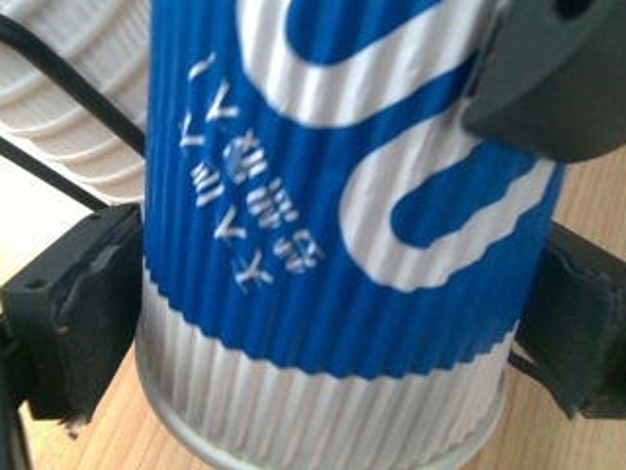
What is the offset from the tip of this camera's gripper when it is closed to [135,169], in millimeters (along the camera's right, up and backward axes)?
(-68, 32, -40)

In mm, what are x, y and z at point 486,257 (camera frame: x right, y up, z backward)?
(22, -3, -56)

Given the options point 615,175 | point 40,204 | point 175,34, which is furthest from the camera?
point 40,204

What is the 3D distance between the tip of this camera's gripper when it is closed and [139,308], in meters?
0.048

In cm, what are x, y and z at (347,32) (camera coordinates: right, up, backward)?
(0.3, 2.0, -4.2)

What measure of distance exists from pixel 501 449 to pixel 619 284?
0.079m

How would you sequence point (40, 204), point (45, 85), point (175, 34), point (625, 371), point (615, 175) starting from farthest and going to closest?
point (40, 204), point (615, 175), point (45, 85), point (625, 371), point (175, 34)

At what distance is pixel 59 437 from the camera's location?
0.184 metres

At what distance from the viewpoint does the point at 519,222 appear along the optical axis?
0.183ft

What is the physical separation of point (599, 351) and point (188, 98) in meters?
0.072

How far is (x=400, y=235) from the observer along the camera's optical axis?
52 millimetres

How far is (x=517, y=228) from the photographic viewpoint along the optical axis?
5.6 centimetres

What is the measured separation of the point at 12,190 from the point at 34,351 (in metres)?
0.293

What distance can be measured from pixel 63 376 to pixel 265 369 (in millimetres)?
33

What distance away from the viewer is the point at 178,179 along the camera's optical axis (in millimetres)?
57

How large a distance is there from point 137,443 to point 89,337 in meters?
0.125

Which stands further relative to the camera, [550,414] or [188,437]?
[550,414]

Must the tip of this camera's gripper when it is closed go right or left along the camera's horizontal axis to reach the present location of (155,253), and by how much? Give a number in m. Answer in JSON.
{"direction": "left", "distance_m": 0.028}

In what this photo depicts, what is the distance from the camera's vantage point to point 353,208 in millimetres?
51

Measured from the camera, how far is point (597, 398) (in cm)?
7.2

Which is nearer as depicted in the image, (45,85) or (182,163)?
(182,163)

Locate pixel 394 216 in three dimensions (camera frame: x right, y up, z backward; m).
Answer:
(0.010, 0.002, -0.051)

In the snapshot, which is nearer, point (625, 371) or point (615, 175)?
point (625, 371)

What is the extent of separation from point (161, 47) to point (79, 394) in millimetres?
57

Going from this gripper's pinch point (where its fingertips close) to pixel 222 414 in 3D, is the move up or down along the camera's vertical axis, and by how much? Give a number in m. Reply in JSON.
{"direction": "down", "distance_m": 0.022}

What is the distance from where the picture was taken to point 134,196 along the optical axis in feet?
0.554

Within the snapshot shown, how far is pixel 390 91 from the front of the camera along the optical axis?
0.146 ft
